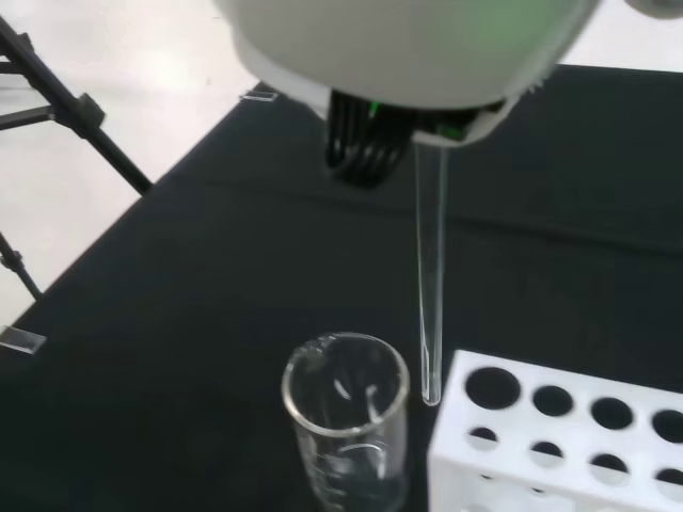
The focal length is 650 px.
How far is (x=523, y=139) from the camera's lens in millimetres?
692

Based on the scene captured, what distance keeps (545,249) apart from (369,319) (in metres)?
0.167

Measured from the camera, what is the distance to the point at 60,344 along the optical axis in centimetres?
52.5

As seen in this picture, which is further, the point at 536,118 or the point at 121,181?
the point at 121,181

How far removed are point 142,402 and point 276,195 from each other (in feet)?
0.848

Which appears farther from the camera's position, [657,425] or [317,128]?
[317,128]

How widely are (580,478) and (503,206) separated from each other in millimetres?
336

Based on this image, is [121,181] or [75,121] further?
[121,181]

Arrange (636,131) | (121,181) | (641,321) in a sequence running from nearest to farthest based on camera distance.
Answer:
(641,321) < (636,131) < (121,181)

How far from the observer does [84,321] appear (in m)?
0.542

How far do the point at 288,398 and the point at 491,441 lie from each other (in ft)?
0.347

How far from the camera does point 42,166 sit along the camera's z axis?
6.857ft

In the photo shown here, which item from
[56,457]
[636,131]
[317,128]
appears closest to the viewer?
[56,457]

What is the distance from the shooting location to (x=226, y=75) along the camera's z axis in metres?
2.445

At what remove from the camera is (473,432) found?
33.5 cm

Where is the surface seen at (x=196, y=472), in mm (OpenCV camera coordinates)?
(-96, 140, 426)

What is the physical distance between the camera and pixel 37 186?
2.006 meters

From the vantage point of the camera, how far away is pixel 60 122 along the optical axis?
65.9cm

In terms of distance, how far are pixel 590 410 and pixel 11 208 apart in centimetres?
194.9

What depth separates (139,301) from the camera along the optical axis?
55.4cm

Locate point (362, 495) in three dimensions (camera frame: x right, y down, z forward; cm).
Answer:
(1.0, 13.5, 36.9)

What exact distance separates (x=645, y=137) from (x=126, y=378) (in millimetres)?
547

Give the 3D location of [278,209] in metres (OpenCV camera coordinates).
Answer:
(-0.065, -0.047, 0.637)
